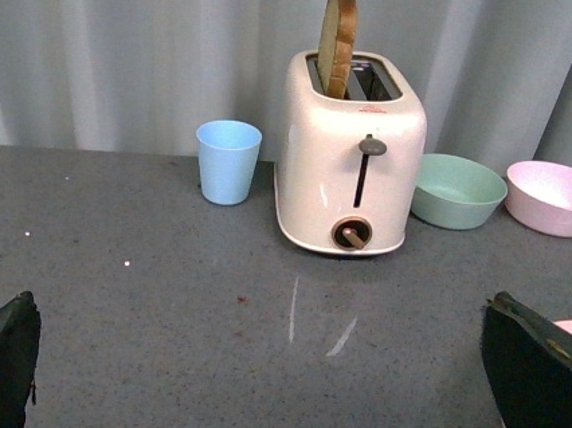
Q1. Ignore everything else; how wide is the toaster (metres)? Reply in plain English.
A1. Just about 0.134 meters.

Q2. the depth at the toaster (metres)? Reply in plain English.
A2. Close to 0.510 meters.

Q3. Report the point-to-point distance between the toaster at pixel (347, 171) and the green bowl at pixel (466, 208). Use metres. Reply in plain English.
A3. 0.194 meters or so.

